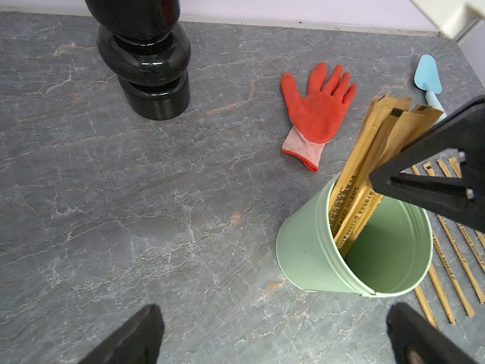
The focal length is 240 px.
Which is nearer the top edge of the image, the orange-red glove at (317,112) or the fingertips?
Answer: The orange-red glove at (317,112)
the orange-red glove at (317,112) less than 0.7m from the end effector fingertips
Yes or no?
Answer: Yes
